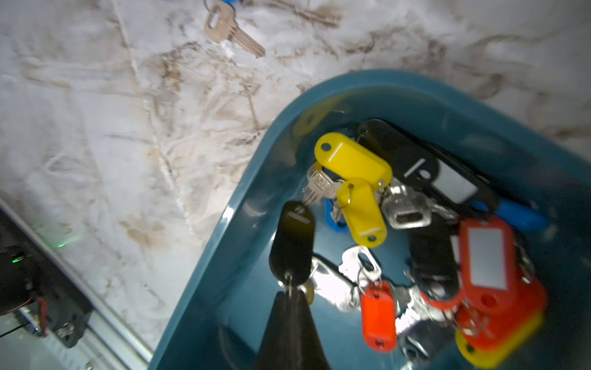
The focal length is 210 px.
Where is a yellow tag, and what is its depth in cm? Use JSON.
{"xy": [339, 153], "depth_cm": 12.2}
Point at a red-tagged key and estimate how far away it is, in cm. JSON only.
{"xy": [378, 306], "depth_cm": 13.9}
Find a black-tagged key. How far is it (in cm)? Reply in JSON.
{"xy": [425, 168], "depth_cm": 11.1}
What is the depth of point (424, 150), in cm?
10.9
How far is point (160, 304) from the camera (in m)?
0.21
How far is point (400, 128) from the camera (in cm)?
11.4
